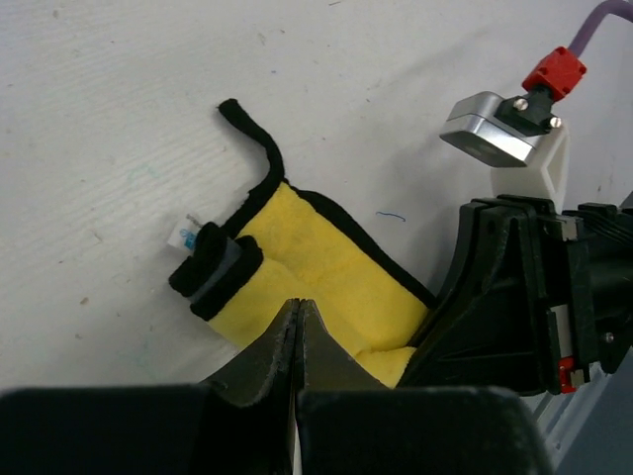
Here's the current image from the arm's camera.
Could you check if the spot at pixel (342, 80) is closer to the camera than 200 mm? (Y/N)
N
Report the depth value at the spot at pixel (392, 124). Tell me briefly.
Roughly 262 mm from the viewpoint.
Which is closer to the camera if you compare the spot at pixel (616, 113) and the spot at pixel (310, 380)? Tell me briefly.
The spot at pixel (310, 380).
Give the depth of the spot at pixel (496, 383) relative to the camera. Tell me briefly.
207 mm, roughly.
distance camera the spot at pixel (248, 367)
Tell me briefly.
Looks like 83 mm.
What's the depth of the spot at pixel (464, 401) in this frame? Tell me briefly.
The depth is 33 mm.
